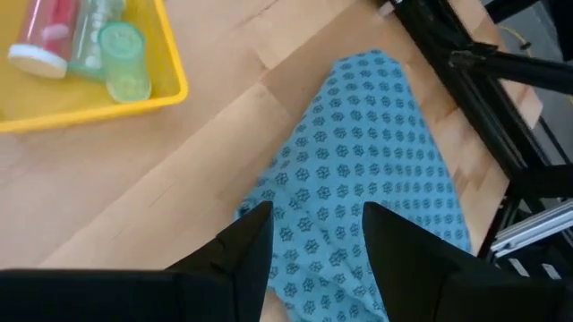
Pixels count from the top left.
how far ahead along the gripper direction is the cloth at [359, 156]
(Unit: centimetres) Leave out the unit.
13.4
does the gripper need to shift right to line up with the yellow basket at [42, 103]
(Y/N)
N
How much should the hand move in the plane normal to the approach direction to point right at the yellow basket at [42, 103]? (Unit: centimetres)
17.8 to the left and 2.8 up
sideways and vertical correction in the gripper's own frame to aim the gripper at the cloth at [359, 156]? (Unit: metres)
0.048 to the right and 0.022 down
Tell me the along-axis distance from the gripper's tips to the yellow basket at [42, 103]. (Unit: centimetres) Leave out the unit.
10.0
